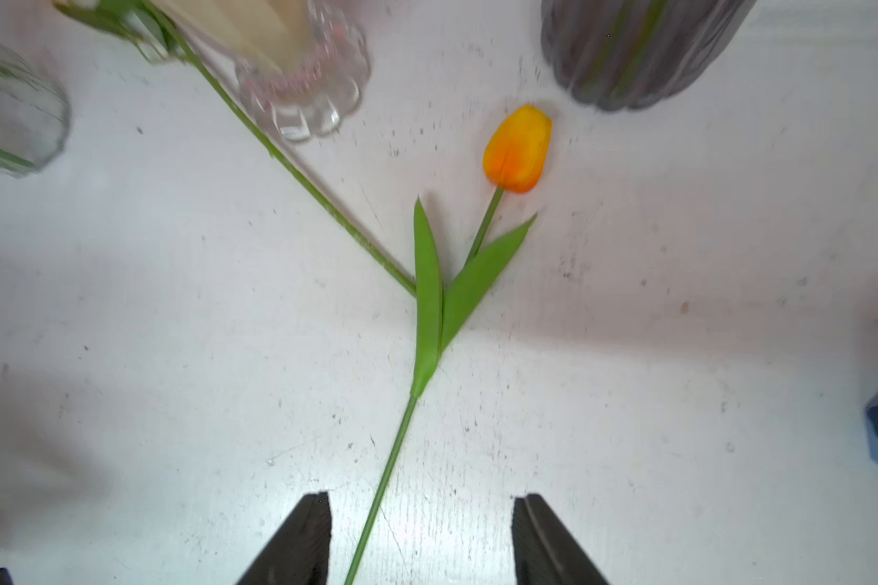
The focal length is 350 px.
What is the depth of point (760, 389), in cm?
20.4
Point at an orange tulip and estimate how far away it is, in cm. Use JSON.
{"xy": [518, 150], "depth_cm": 20.0}
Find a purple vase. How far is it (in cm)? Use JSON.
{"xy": [634, 49], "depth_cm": 17.9}
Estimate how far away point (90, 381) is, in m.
0.255
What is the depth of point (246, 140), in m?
0.252
